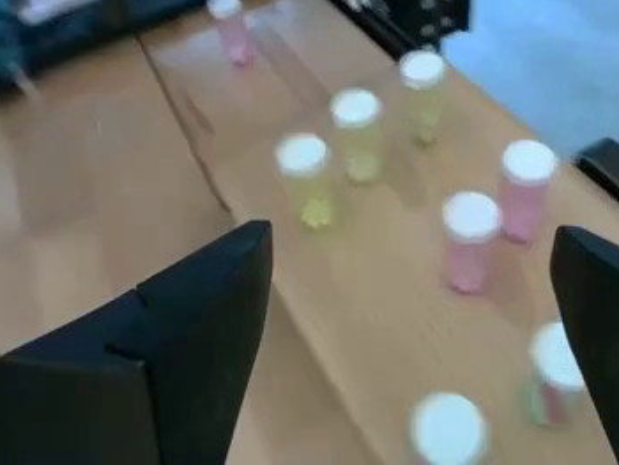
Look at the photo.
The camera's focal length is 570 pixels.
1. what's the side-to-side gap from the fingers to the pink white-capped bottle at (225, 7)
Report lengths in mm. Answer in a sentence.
The lateral move that lines the hand up with the pink white-capped bottle at (225, 7) is 131 mm left.
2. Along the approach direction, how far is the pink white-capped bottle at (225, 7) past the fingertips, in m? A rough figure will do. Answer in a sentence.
Moving straight along its axis, the tool tip reaches the level of the pink white-capped bottle at (225, 7) after 0.42 m.
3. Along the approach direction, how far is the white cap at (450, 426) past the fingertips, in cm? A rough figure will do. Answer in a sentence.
Projected onto the approach axis, the distance from the fingertips to the white cap at (450, 426) comes to 7 cm.
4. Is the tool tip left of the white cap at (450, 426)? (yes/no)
yes
